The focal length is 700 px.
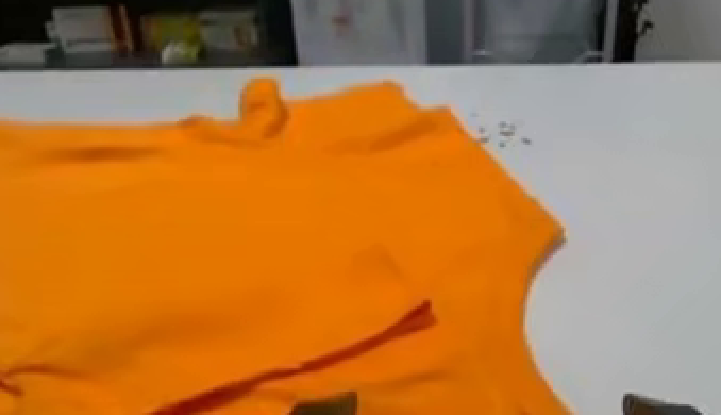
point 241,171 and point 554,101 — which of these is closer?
point 241,171

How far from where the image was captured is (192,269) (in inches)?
14.20

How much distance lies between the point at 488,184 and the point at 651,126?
0.156 meters

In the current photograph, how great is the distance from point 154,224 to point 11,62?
168.1 cm

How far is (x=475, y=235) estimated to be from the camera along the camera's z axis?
363 millimetres

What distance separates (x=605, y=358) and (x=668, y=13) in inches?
73.38

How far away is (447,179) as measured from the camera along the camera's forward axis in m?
0.420

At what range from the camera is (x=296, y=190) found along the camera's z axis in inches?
16.80

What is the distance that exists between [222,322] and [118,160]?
21.2 centimetres

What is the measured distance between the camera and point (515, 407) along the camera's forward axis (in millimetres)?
253

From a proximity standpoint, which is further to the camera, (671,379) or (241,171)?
(241,171)

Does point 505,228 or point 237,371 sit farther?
point 505,228

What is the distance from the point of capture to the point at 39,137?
20.56 inches

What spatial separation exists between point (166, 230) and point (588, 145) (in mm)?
270

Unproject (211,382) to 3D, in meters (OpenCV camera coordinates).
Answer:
(-0.058, 0.069, 0.284)

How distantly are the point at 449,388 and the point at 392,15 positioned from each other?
4.703ft

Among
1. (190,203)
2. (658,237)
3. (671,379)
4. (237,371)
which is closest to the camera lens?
(671,379)

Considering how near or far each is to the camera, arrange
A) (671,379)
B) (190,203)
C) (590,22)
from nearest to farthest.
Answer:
(671,379) → (190,203) → (590,22)

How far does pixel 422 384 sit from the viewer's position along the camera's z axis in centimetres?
27.1

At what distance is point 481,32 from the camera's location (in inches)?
76.57

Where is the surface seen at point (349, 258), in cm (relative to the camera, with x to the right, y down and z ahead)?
(-0.4, 2.6, 35.4)

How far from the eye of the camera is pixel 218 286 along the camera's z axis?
0.345m

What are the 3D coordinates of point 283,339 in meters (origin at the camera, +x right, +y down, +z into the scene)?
(-0.032, 0.057, 0.305)
